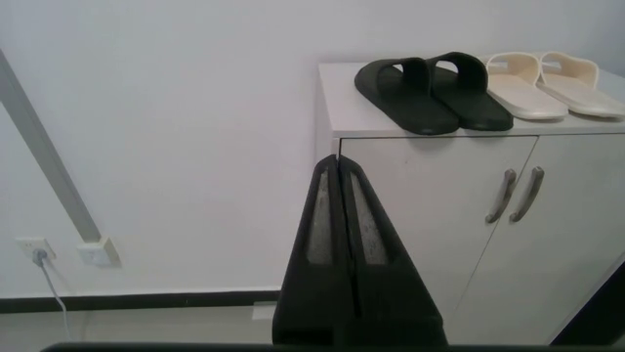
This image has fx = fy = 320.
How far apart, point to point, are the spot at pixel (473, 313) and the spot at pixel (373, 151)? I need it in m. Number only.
0.424
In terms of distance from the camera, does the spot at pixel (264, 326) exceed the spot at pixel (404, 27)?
yep
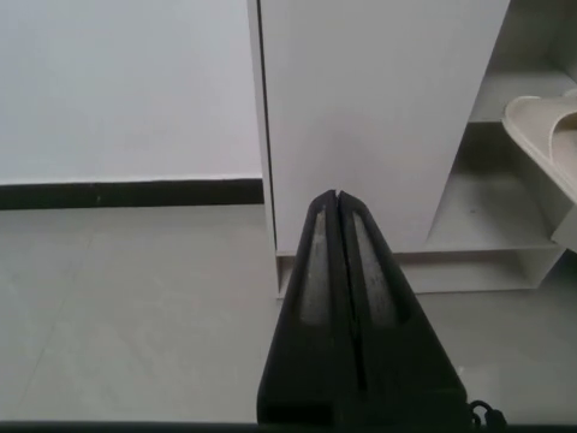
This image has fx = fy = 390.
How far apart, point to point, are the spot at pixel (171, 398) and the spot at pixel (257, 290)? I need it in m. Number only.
0.211
